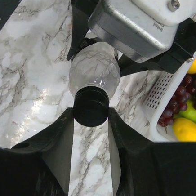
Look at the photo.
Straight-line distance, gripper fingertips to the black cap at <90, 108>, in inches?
0.5 inches
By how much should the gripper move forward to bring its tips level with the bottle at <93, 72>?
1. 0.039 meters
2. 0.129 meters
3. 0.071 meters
1.
